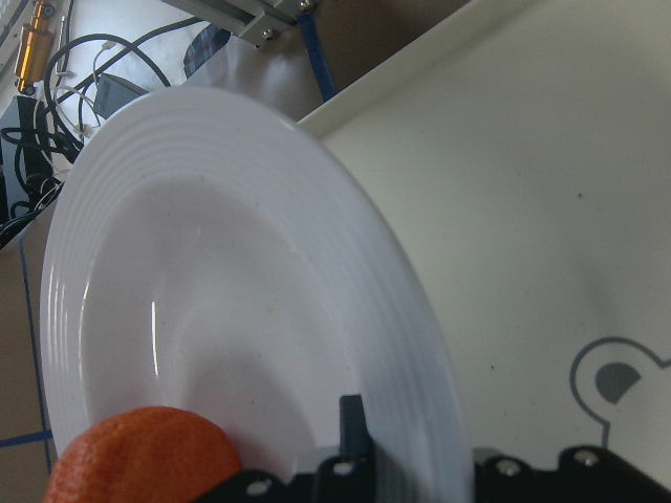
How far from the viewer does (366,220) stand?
0.373 ft

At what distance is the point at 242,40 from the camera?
333mm

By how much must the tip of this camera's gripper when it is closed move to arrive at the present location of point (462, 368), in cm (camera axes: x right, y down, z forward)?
(4.7, -0.3, 7.0)

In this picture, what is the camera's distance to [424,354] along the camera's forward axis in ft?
0.35

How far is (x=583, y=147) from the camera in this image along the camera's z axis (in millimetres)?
197

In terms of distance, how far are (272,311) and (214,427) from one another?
0.06m

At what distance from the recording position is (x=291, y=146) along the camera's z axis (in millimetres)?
129

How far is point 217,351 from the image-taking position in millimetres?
195

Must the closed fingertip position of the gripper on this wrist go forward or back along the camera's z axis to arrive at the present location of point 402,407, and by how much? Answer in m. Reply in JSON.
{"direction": "back", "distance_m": 0.050}

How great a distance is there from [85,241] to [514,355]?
190mm

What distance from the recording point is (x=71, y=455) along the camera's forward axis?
162mm

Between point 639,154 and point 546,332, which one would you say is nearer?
point 639,154

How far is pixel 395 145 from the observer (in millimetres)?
250

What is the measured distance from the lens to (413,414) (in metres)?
0.11

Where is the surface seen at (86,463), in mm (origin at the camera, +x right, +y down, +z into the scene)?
(-80, 68, 155)

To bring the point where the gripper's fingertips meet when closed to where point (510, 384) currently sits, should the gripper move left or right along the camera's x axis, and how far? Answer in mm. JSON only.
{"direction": "right", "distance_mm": 65}

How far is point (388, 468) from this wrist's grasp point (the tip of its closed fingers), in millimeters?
50

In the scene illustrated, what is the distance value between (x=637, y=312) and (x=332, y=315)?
133 mm

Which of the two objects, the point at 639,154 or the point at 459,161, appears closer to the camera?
the point at 639,154

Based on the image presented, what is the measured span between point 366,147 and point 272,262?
0.398 feet

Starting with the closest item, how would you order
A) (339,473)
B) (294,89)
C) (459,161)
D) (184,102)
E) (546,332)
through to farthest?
(339,473) → (184,102) → (546,332) → (459,161) → (294,89)

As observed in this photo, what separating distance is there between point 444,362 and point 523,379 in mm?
126

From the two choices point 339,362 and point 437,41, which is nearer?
point 339,362

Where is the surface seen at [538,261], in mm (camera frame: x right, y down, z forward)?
(86, 4, 209)

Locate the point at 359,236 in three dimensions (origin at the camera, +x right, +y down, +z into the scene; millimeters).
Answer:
(5, -4, 114)

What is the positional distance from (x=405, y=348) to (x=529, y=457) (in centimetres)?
14.1

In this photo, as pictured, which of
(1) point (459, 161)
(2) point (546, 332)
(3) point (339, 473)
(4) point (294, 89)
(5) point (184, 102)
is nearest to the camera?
(3) point (339, 473)
